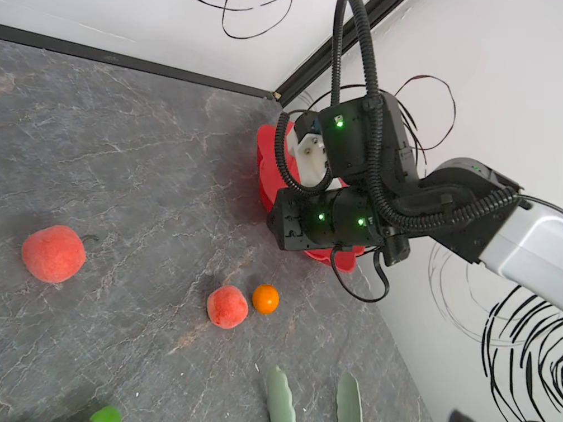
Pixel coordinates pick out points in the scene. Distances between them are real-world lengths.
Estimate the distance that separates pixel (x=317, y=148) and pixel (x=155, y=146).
19.8 centimetres.

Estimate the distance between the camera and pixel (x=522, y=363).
62.7 centimetres.

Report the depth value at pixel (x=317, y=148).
41.3 centimetres.

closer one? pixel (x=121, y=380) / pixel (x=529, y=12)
Pixel (x=121, y=380).

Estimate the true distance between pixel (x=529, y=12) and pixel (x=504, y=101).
12.3 centimetres.

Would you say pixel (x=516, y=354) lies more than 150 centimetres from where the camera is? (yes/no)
No.

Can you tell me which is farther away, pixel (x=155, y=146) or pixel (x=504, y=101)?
Pixel (x=504, y=101).

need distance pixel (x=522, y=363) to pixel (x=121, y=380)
62.9 centimetres.

